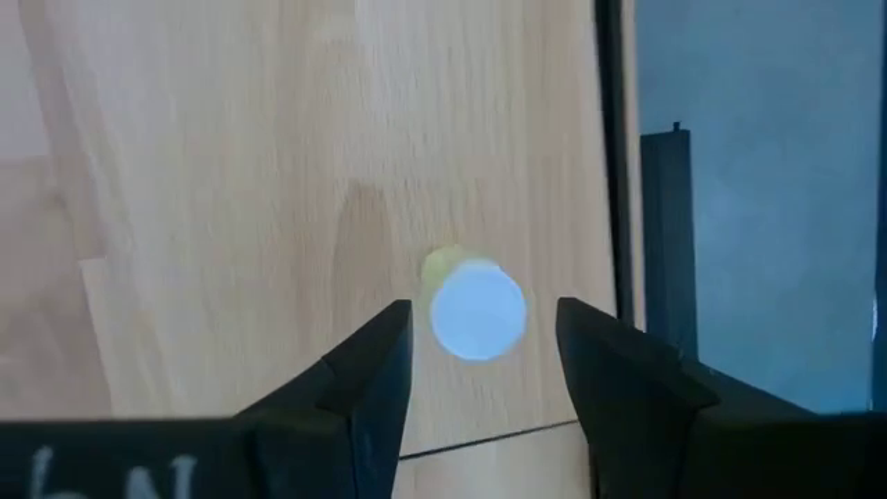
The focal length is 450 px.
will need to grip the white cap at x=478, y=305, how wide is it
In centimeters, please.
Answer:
2.6 cm
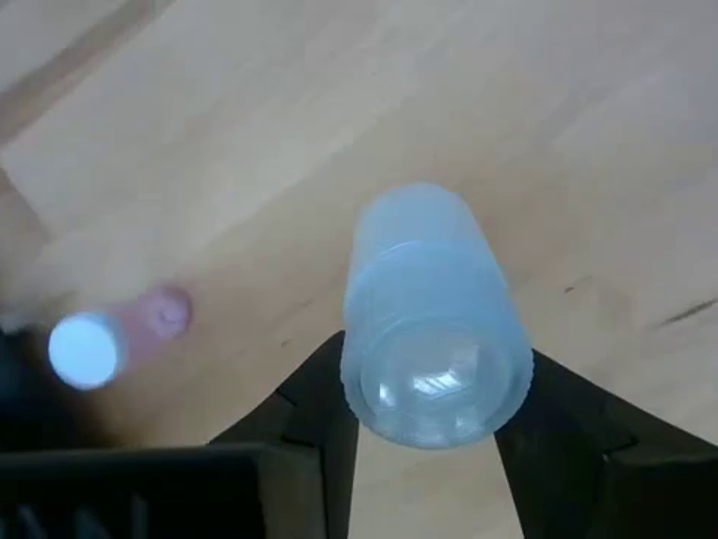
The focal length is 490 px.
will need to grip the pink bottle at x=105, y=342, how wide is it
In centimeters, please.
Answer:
2.4 cm
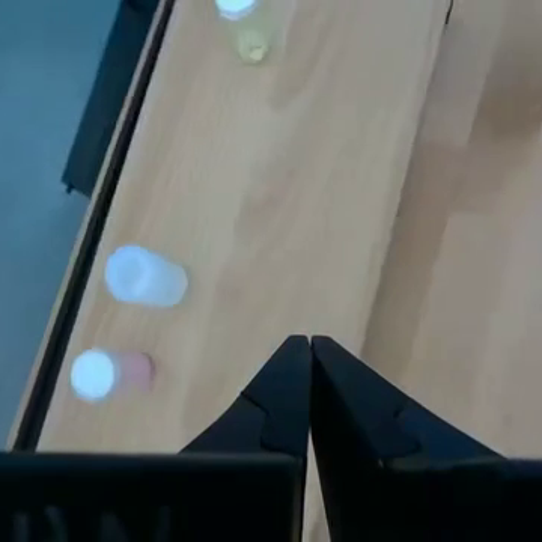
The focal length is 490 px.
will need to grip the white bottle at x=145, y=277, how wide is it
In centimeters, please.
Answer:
3.3 cm
